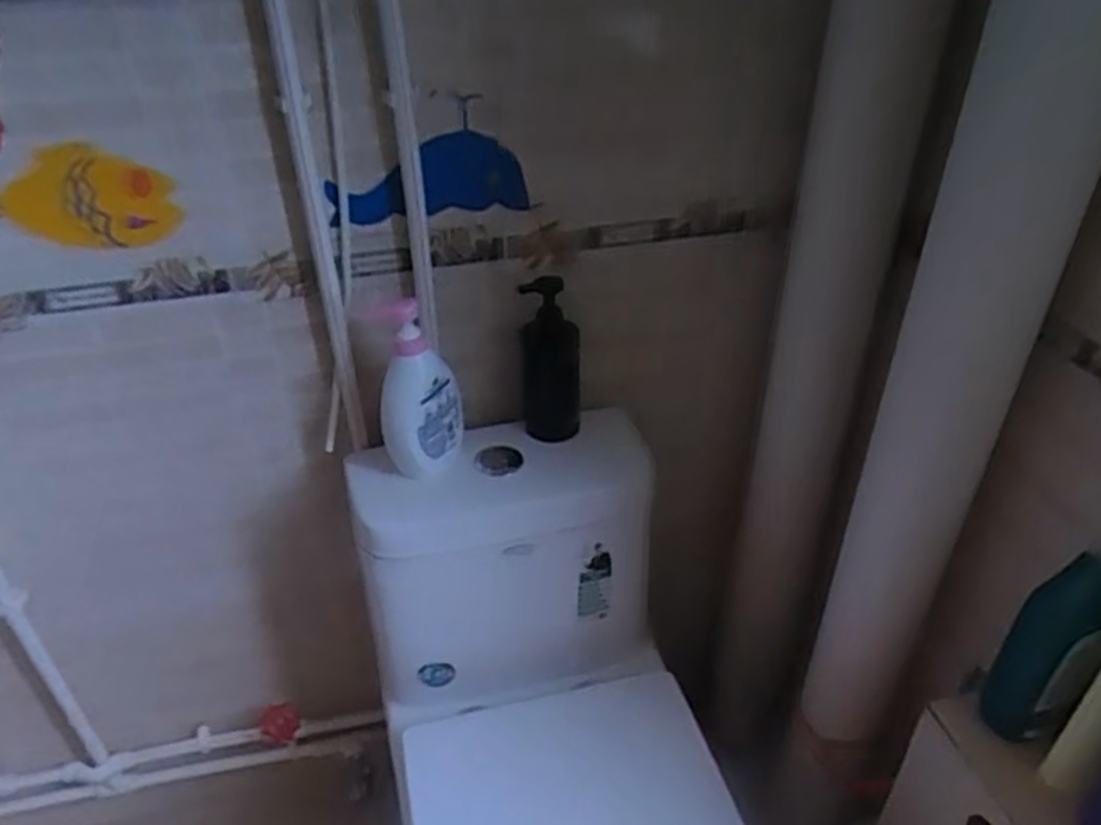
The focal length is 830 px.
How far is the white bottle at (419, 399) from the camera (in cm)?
86.8
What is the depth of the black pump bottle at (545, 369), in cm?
96.8
